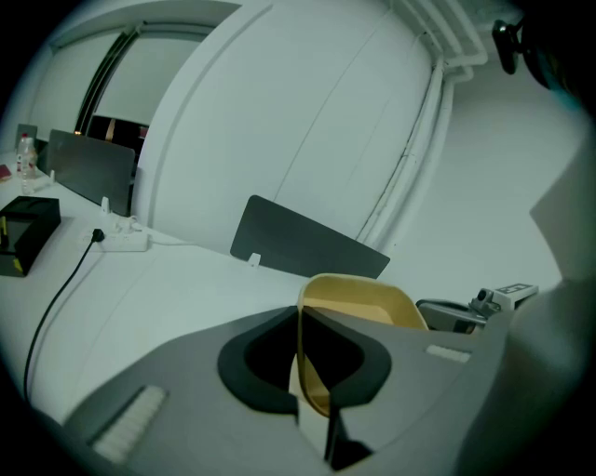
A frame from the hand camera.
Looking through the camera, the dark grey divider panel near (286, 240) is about 50.7 centimetres away.
